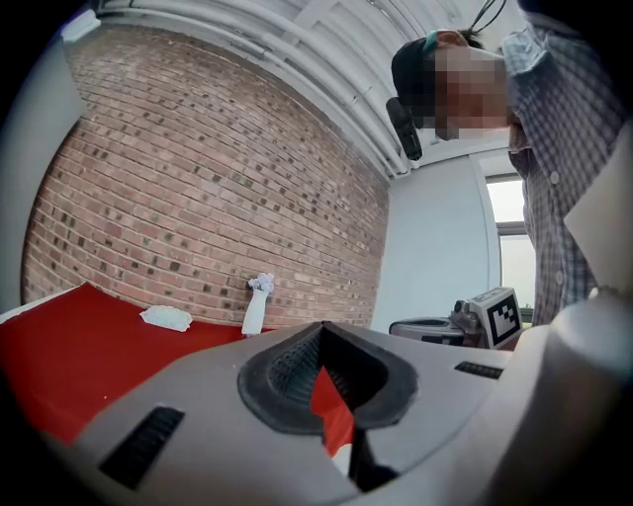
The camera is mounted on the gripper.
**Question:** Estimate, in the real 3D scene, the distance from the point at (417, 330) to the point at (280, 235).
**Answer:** 81cm

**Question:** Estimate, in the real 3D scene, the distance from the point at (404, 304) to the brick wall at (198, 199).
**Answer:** 178cm

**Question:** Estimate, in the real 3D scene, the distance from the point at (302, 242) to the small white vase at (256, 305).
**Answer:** 47cm

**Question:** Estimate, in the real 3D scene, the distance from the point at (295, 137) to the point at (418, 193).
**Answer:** 146cm

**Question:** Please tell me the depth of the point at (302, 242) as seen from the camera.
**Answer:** 96cm

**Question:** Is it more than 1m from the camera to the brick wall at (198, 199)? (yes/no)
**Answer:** no

